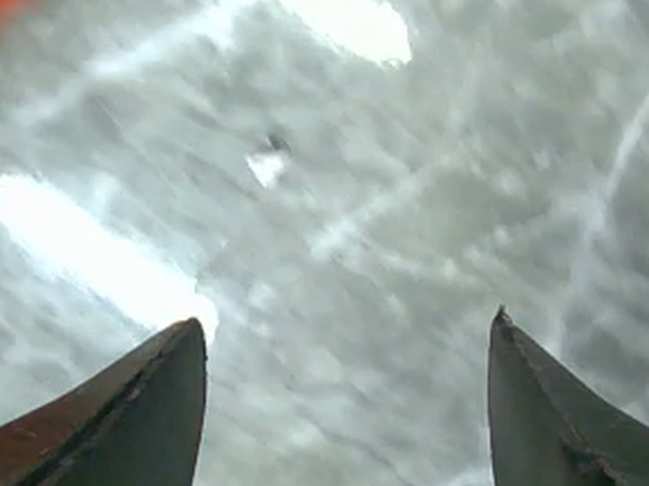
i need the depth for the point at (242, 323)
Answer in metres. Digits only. 0.251
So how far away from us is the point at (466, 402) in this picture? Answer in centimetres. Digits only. 24.4
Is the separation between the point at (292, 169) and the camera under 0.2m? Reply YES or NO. NO
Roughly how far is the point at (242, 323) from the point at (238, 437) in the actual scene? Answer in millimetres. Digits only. 34
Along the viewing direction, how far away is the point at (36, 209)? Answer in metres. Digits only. 0.256
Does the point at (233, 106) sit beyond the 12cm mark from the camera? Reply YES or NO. YES
